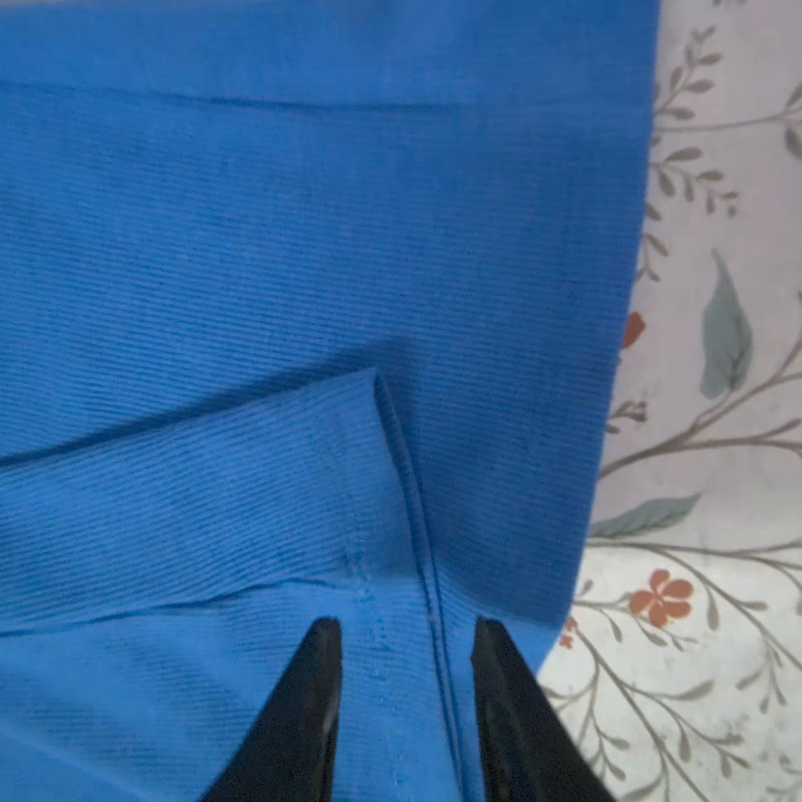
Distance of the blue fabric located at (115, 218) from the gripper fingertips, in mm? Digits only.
112
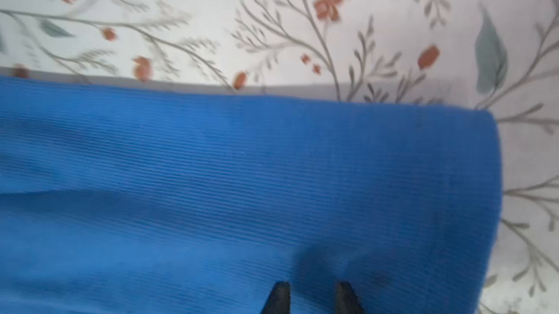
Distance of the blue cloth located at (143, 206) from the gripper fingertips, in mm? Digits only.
88
